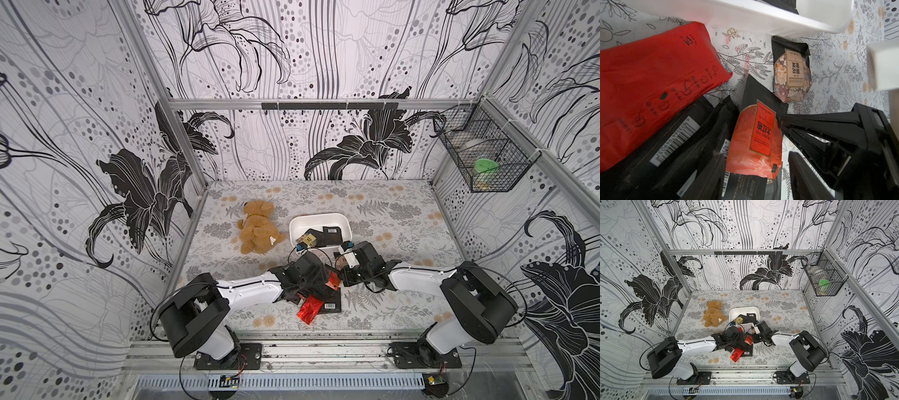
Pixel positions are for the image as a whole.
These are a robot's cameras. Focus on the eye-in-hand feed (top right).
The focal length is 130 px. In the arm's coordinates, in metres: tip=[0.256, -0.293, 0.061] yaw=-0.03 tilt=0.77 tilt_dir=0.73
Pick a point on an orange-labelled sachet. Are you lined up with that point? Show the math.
Orange-labelled sachet: at (755, 137)
Going straight down, the gripper lands at: (738, 146)
Error right in the picture ≈ 0.022 m
Error up in the picture ≈ 0.001 m
Picture right, in the arm's axes = (cos(yaw), sin(yaw)) = (cos(-0.03), sin(-0.03)) = (1.000, -0.030)
Picture up, in the arm's axes = (-sin(yaw), cos(yaw)) = (0.030, 1.000)
Move = error right * picture right + error up * picture up = 0.022 * (1.000, -0.030) + 0.001 * (0.030, 1.000) = (0.022, 0.000) m
Target = tip + move = (0.256, -0.293) + (0.022, 0.000) = (0.278, -0.293) m
Distance to move = sqrt(0.022^2 + 0.000^2) = 0.022 m
Lined up (within 0.02 m)? 0.022 >= 0.02, so no
